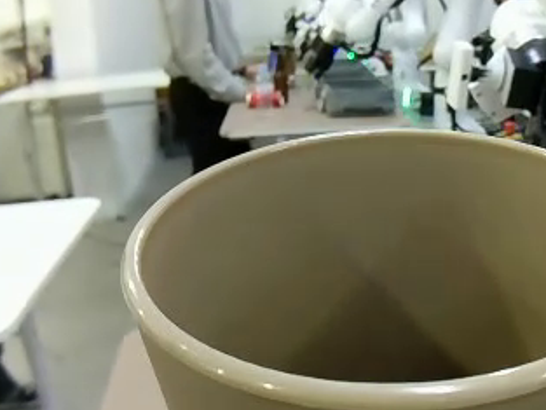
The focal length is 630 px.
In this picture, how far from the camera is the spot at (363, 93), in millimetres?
About 2068 mm.
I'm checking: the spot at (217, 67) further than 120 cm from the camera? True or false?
True.
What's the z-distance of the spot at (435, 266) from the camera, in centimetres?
About 12.7 cm.
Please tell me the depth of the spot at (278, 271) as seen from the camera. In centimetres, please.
About 12.3 cm.
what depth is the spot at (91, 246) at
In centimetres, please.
About 342.8 cm.
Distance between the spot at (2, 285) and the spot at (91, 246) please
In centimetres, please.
About 251.1 cm.
